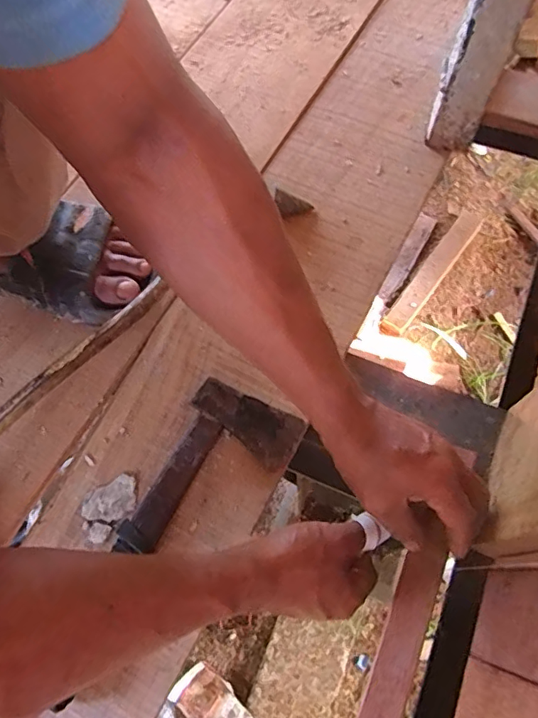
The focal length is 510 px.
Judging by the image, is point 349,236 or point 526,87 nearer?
point 349,236

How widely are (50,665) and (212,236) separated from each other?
0.240 meters

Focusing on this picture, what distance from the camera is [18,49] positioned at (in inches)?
7.67

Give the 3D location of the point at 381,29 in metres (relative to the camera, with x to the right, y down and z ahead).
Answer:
(0.154, -0.453, 0.696)

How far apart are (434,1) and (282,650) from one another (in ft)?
4.169

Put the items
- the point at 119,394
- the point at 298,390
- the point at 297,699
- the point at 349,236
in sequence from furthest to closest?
the point at 297,699 → the point at 349,236 → the point at 119,394 → the point at 298,390

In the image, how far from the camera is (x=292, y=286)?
331 mm

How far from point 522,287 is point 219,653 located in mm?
1314

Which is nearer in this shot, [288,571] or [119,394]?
[288,571]

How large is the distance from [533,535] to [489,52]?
1.488 ft

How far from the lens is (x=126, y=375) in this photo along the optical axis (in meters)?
0.511

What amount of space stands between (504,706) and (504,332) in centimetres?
129.6

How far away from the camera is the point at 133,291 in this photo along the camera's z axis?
51.4 cm

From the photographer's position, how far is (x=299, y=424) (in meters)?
0.479

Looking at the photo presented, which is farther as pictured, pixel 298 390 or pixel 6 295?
pixel 6 295

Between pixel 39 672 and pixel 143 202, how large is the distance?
24.8 cm

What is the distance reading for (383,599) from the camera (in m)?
1.005

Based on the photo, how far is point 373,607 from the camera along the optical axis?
1202mm

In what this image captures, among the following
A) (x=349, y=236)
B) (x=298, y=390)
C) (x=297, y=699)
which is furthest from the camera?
(x=297, y=699)

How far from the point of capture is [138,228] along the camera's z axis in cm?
30.5

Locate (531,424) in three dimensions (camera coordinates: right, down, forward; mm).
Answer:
(207, 51, 401)

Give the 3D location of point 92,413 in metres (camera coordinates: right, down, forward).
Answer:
(-0.170, 0.052, 0.496)

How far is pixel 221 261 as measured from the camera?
0.311 m
